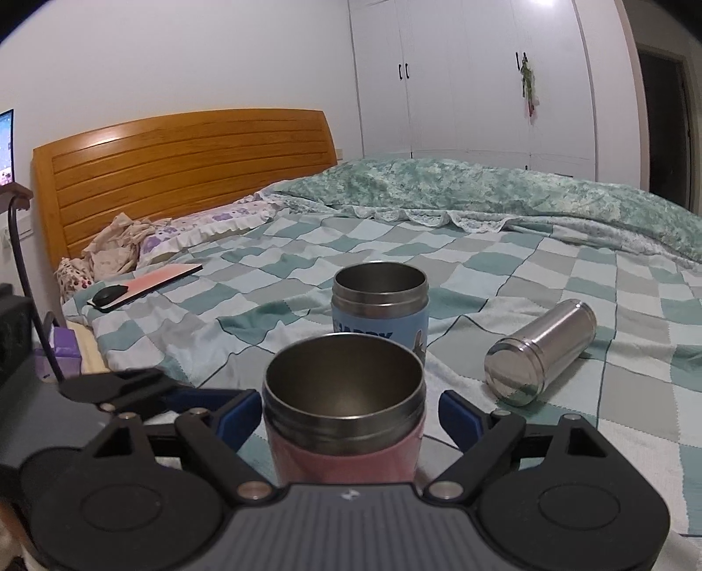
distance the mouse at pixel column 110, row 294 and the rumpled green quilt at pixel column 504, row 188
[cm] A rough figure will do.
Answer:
109 centimeters.
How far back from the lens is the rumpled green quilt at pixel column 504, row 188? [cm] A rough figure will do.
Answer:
87 centimeters.
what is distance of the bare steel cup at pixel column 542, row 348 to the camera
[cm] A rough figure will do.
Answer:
26 centimeters.
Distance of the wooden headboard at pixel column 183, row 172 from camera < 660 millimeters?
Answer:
No.
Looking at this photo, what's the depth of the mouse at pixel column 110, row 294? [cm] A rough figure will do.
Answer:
58 centimeters.
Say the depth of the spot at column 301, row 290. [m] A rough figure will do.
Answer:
0.55 meters.
